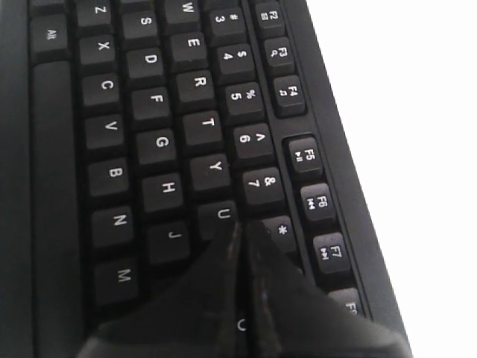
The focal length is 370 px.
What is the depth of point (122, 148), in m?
0.14
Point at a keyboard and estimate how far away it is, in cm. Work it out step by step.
Location: (182, 115)
Edge pixels: (18, 180), (350, 157)
Span in the image = √((350 - 18)² + (180 - 157)²) = 333 px
Physical span ≈ 13.0 cm
Distance from the camera = focal length × physical span / span in the image = 370 × 13.0 / 333 = 14.4 cm
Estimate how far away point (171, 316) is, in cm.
6.2
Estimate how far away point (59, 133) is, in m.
0.14
